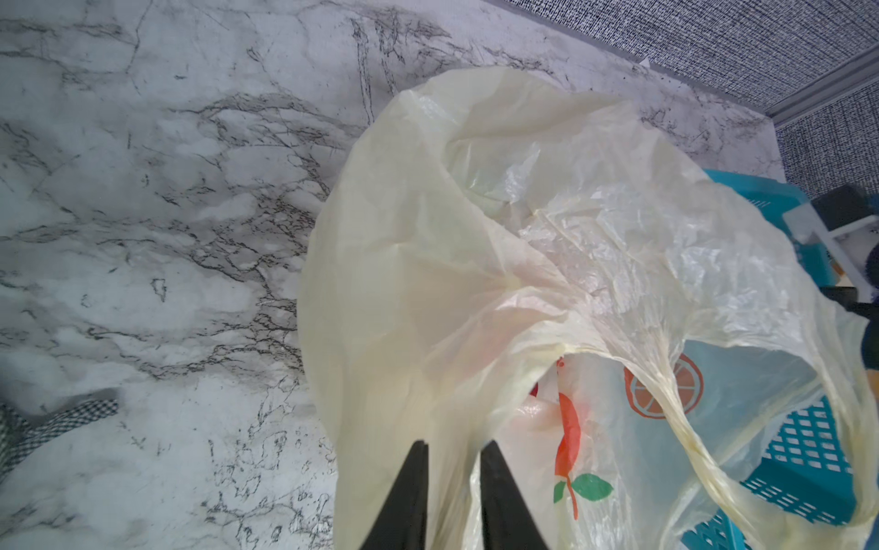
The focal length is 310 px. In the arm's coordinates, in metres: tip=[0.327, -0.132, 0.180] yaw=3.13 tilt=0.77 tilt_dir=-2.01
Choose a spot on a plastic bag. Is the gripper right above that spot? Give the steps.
Plastic bag: at (636, 279)
Where the gripper would land: (449, 454)
Offset right in the picture ≈ 0.109 m
Offset up in the picture ≈ 0.063 m
Picture right, in the arm's axes = (cos(yaw), sin(yaw)) = (cos(3.13), sin(3.13)) = (-1.000, 0.012)
Picture up, in the arm's axes = (-sin(yaw), cos(yaw)) = (-0.012, -1.000)
Move = offset right × picture right + offset up × picture up = 0.109 × (-1.000, 0.012) + 0.063 × (-0.012, -1.000) = (-0.110, -0.062) m
New position = tip + move = (0.327, -0.132) + (-0.110, -0.062) = (0.217, -0.194) m
Length of the move = √((-0.110)² + (-0.062)²) = 0.126 m
Lined up (within 0.02 m)? 0.126 ≥ 0.02, so no
